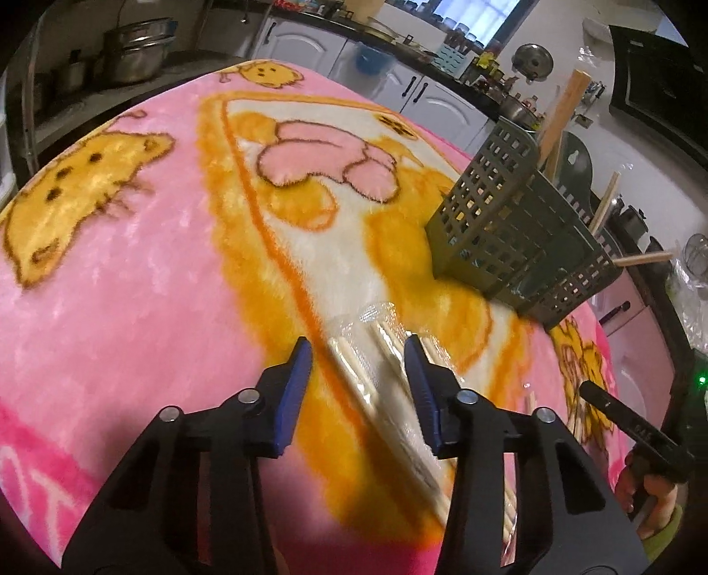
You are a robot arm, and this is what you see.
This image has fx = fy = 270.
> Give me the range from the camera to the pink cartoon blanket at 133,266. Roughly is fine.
Its depth is about 4 in.
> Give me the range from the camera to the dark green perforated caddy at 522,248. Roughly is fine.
Its depth is about 7 in.
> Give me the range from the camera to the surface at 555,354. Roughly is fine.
Its depth is about 9 in.
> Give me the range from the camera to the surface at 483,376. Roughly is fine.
Its depth is about 6 in.
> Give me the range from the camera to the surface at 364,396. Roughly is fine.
Its depth is about 5 in.
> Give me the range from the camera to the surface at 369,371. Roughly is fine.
Its depth is about 5 in.
